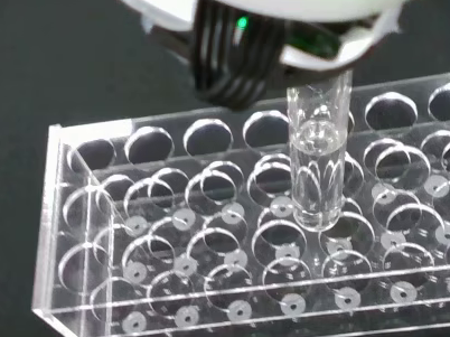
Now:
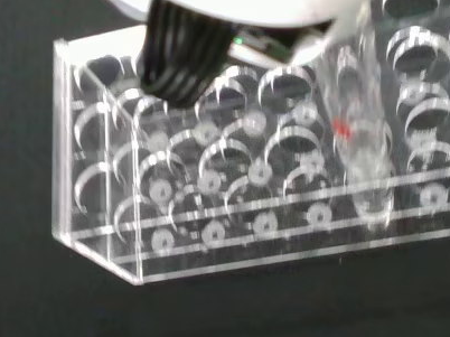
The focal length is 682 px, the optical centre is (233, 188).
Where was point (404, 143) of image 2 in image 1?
[372, 241]
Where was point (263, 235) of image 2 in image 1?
[237, 322]
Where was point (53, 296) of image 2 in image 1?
out of view
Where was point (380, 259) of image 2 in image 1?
out of view
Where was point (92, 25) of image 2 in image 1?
[78, 110]
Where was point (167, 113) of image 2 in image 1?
[150, 198]
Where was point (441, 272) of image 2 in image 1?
out of view
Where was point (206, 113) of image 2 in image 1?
[190, 201]
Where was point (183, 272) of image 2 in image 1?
out of view
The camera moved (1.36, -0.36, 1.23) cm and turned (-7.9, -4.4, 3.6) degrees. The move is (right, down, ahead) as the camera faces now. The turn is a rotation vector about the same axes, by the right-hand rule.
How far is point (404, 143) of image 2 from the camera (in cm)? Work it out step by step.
Same point in image 1: (372, 241)
Lens distortion: small
Corrected for the turn = (372, 241) rotated by (7.9, 4.4, -3.6) degrees = (428, 136)
Shift in x = 428 − 404 = 24 px
Pixels from centre = 428 − 233 = 195 px
Depth = (focal length × move right − pixels from centre × move ahead) / shift = (682 × 1.36 − 195 × 1.23) / 24 = (927.52 − 239.85) / 24 = 687.67 / 24 = 28.7 cm
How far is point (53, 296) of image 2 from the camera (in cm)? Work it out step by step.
Same point in image 1: out of view, so can't triangulate
Depth ≈ 31.8 cm
